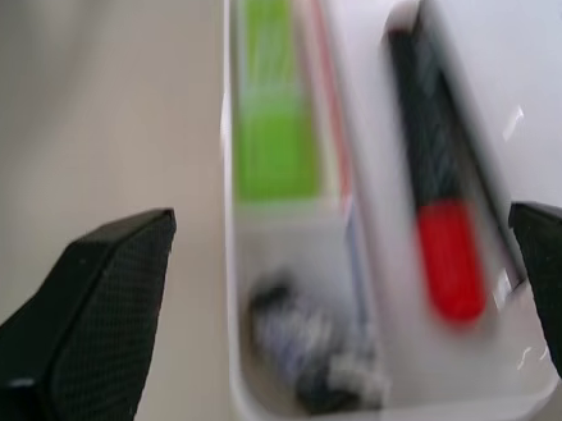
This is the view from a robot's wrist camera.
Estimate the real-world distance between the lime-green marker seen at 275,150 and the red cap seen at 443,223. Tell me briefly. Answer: Estimated: 67 millimeters.
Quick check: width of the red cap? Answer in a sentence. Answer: It's about 17 millimeters across.
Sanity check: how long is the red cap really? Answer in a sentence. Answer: That's around 39 millimeters.
